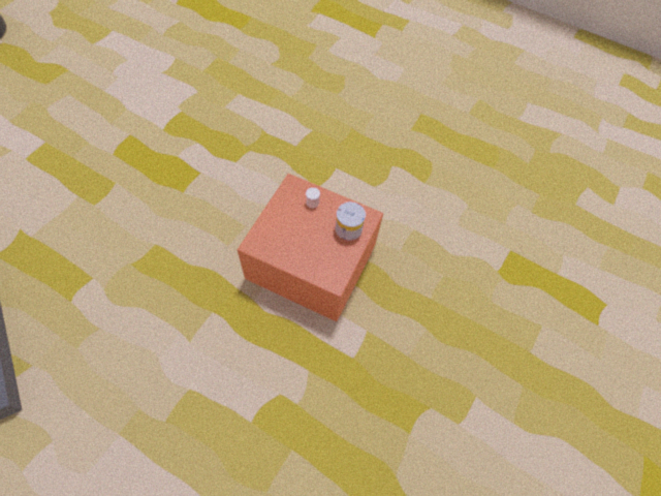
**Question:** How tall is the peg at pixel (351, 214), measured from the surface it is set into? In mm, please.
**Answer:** about 16 millimeters

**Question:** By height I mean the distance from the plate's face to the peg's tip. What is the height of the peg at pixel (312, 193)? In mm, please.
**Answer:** about 10 millimeters

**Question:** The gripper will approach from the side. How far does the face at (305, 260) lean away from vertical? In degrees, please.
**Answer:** about 90 degrees

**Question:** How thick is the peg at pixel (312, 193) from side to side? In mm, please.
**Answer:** about 9 millimeters

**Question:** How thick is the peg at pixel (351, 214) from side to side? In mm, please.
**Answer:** about 17 millimeters

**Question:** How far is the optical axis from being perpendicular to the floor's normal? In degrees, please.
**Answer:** about 61 degrees

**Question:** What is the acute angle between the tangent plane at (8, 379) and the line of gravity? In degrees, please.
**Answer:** about 1 degree

